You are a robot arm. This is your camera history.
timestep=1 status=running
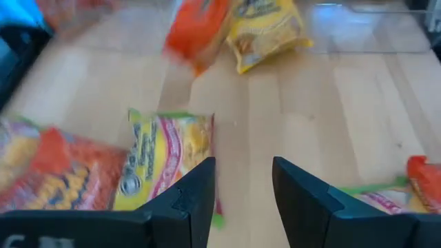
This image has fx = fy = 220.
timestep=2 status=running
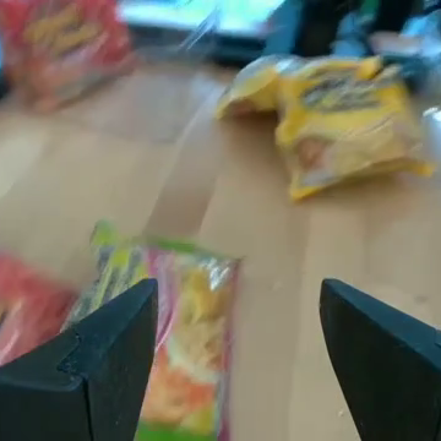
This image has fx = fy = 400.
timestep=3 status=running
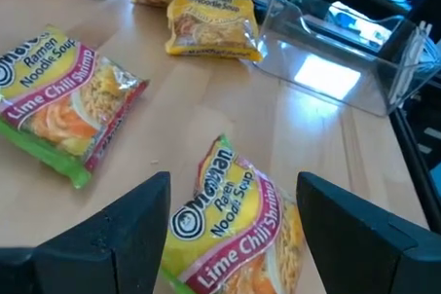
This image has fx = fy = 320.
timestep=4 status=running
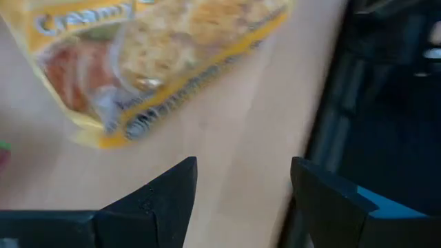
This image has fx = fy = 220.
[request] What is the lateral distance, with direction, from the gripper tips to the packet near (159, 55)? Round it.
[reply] Looks like 4 cm to the left.
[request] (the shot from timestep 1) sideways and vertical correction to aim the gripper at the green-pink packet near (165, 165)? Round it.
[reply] 8 cm to the left and 7 cm down, roughly.
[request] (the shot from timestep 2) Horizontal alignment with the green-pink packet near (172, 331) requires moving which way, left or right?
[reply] From what I can see, left.
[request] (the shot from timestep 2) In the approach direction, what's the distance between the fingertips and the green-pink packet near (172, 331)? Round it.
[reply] It's 11 cm.
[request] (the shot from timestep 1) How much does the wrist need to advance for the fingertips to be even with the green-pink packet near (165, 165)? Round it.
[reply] That'd be 13 cm.
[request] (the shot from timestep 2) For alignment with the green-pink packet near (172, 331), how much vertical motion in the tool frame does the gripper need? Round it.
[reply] Approximately 9 cm down.
